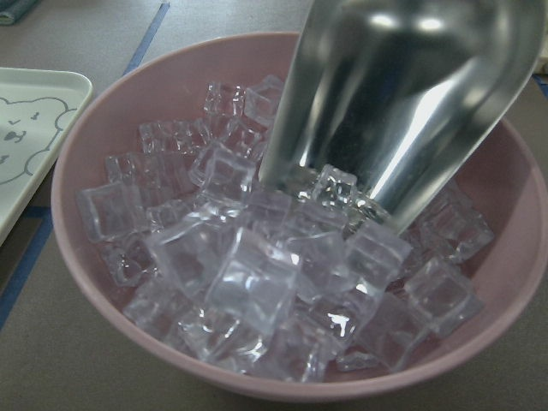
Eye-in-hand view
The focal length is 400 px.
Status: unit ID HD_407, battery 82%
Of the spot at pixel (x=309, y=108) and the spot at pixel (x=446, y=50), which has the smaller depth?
spot at pixel (x=446, y=50)
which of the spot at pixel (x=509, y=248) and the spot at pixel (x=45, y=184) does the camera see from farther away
spot at pixel (x=45, y=184)
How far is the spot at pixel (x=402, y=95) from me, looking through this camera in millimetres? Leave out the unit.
149
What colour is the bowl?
Pink
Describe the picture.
A shiny metal scoop rests in a pink bowl full of clear ice-like cubes on a grey surface, with part of a white tray with a bear drawing at the left.
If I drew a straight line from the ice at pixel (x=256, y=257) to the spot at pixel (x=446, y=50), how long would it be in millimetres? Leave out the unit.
103
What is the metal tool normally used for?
Scooping up loose items
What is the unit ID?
The unit ID is HD_407.
